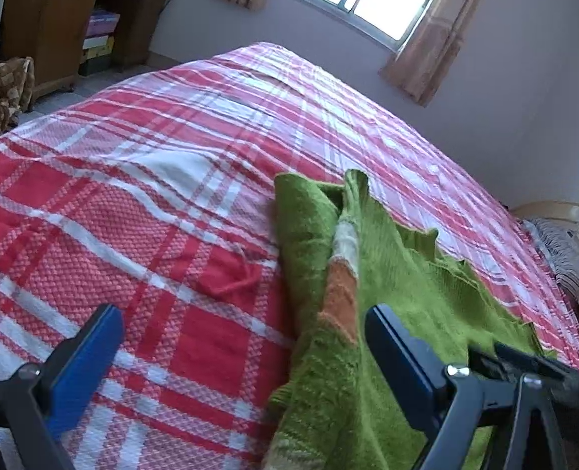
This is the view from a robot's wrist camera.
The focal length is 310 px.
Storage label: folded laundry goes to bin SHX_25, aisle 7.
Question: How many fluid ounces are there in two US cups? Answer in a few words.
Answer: 16 fluid ounces

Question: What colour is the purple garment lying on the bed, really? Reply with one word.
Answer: Green

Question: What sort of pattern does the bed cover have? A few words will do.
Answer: Red and white plaid stripes

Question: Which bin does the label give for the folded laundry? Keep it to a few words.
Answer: Bin SHX_25

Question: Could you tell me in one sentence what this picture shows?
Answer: A green piece of clothing lies on a bed with a patterned cover, with gripper fingers in the foreground and a curtained window behind.

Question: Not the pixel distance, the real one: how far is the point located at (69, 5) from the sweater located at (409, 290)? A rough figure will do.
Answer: about 148 cm

